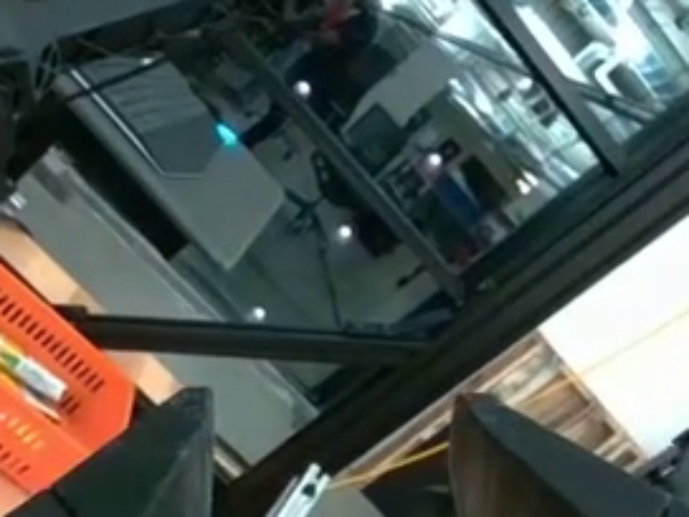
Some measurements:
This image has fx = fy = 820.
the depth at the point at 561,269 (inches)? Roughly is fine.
Roughly 23 inches.
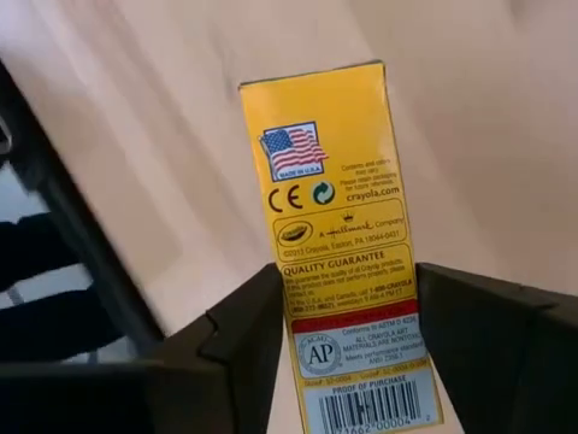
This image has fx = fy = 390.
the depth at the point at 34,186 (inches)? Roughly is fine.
Roughly 9 inches.
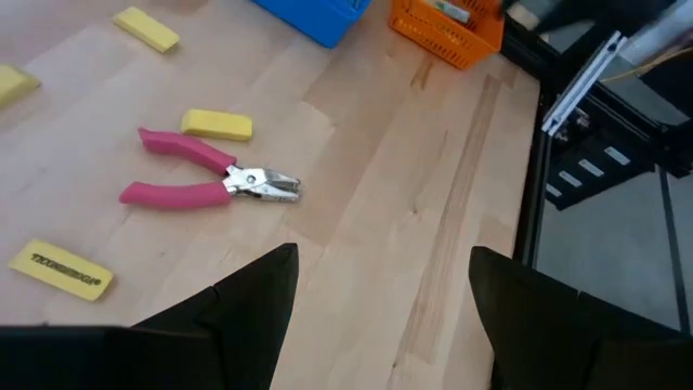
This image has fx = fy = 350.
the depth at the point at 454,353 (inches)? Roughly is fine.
Roughly 12 inches.
